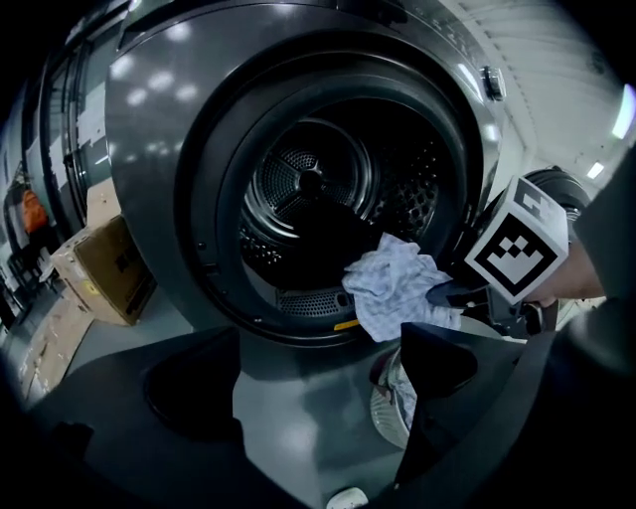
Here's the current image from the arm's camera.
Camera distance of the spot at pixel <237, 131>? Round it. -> I'd estimate 0.09 metres.
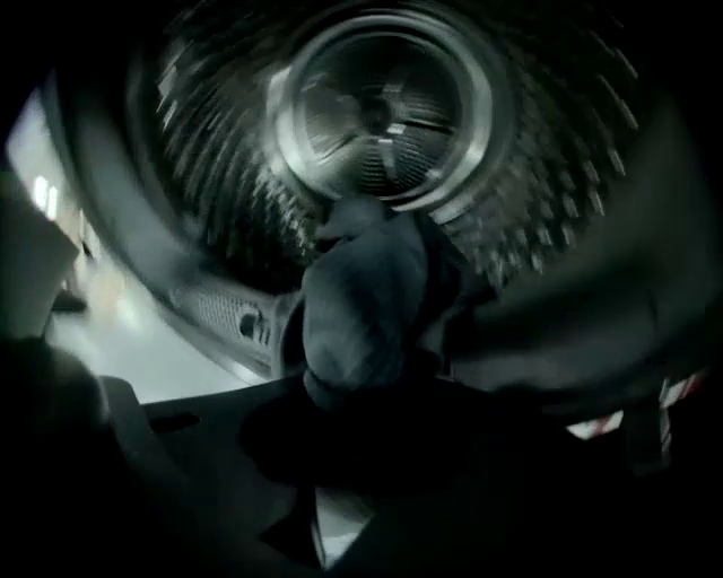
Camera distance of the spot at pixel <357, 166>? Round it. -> I'd estimate 0.39 metres.
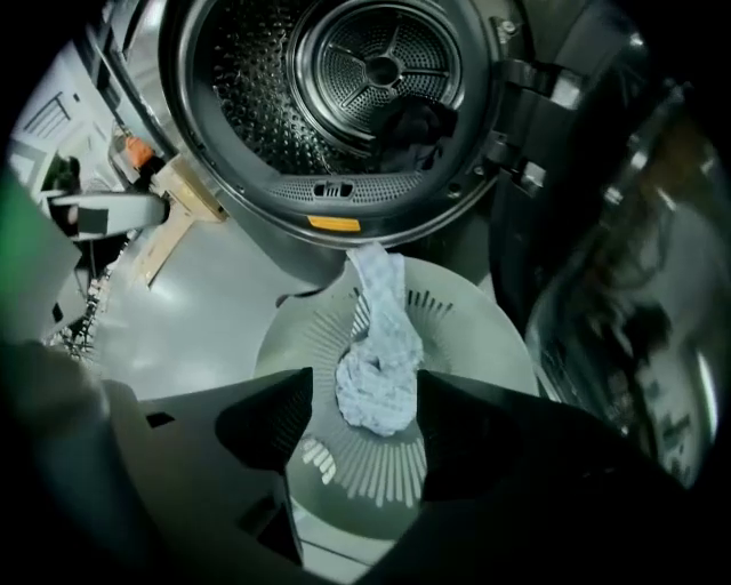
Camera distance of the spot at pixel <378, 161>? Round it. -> I'd estimate 0.36 metres.
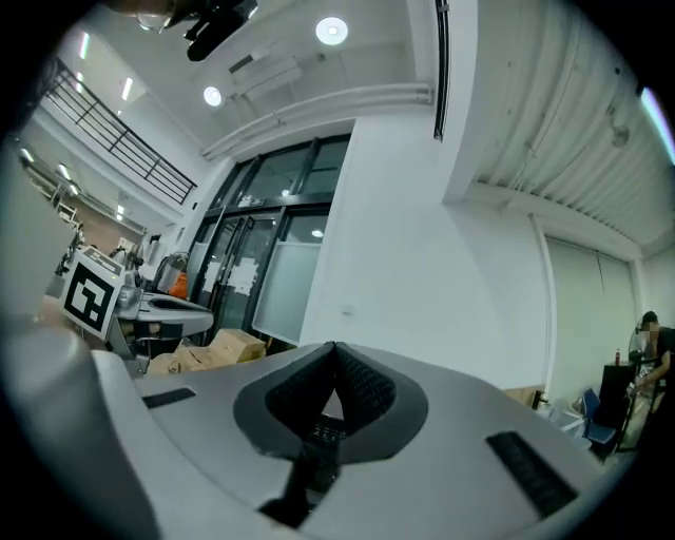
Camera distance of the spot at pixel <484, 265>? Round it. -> I'd estimate 1.08 metres.
